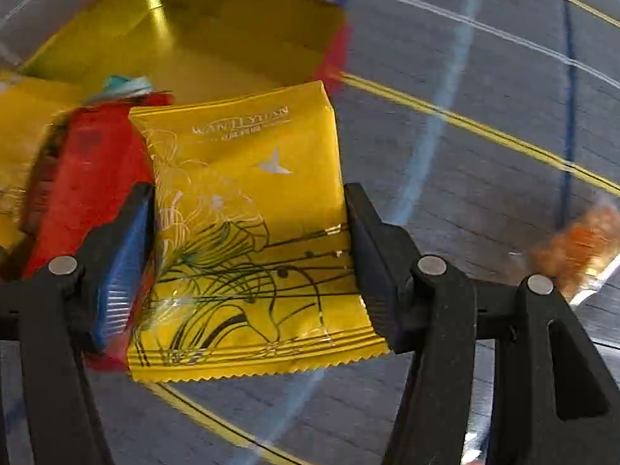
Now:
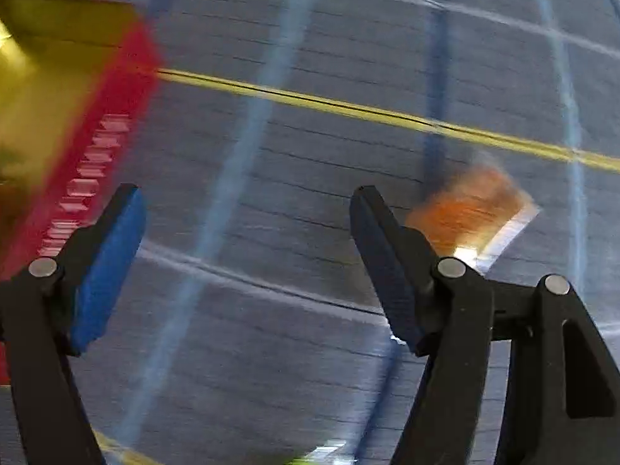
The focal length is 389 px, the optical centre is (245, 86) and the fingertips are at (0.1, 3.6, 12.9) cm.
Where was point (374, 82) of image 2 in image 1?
[521, 120]
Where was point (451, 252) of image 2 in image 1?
[582, 270]
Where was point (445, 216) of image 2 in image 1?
[578, 240]
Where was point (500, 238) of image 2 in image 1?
[612, 265]
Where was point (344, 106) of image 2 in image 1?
[498, 135]
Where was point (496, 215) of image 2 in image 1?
[613, 246]
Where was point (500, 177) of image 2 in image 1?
[615, 216]
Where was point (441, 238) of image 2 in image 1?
[577, 257]
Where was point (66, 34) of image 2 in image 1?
[218, 14]
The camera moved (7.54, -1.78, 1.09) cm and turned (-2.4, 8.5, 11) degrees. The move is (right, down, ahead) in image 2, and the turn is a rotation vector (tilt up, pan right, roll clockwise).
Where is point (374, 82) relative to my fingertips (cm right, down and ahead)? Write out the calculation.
In image 1: (521, 120)
Lens distortion: too large to triangulate
Depth ≈ 22.8 cm
Right of the camera ≈ 7.9 cm
Down from the camera ≈ -0.2 cm
From the fingertips = (right, down, depth) − fingertips = (7.9, -0.2, 22.8) − (0.1, 3.6, 12.9) = (7.8, -3.8, 9.9) cm
Would closing now pinch that exact spot? no
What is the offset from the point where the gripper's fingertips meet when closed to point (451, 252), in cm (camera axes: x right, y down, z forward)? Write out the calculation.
In image 1: (582, 270)
Lens distortion: too large to triangulate
Depth ≈ 14.2 cm
Right of the camera ≈ 9.0 cm
Down from the camera ≈ 7.3 cm
From the fingertips = (right, down, depth) − fingertips = (9.0, 7.3, 14.2) − (0.1, 3.6, 12.9) = (8.9, 3.7, 1.3) cm
Would closing now pinch that exact spot? no
